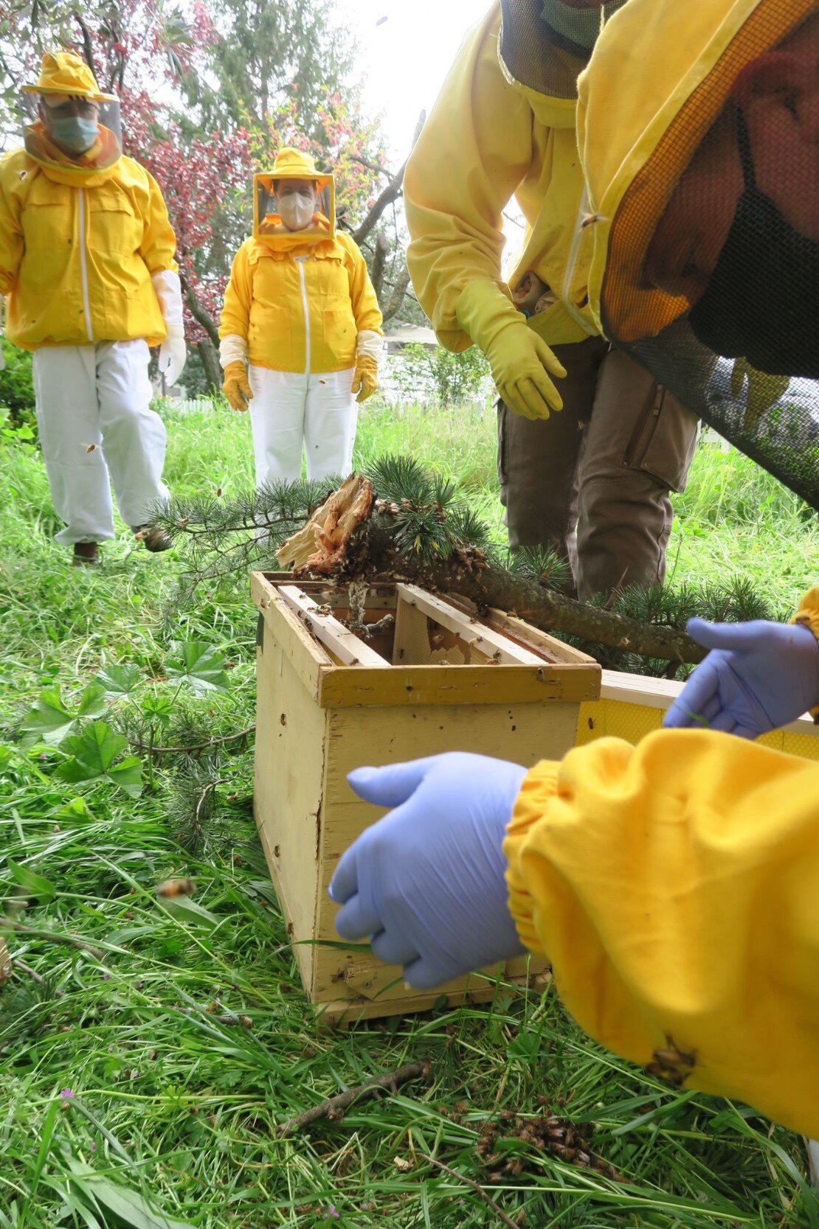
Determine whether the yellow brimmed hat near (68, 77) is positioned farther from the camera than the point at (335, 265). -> no
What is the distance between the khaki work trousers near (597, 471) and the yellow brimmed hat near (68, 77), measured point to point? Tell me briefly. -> 2.7 m
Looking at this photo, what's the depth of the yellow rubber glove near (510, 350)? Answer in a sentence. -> The yellow rubber glove near (510, 350) sits about 2.0 m away.
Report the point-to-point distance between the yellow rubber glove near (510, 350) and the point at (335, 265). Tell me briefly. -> Estimated: 2.6 m.
